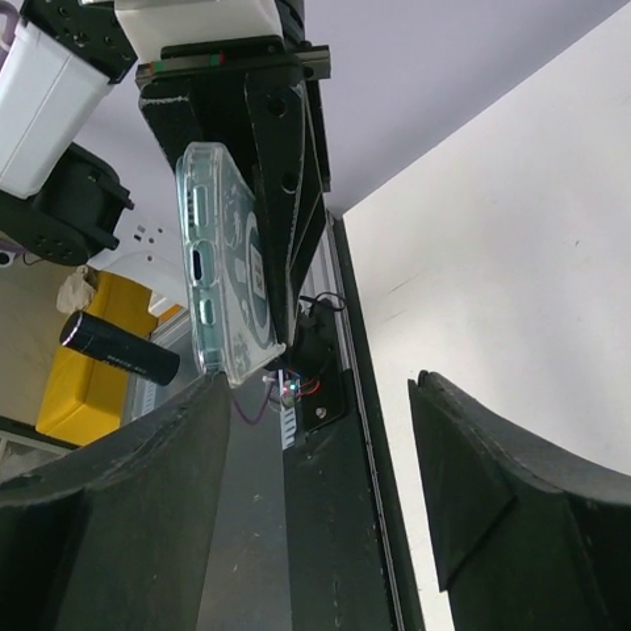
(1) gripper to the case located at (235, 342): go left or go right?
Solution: left
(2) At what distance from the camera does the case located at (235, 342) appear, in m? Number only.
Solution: 0.16
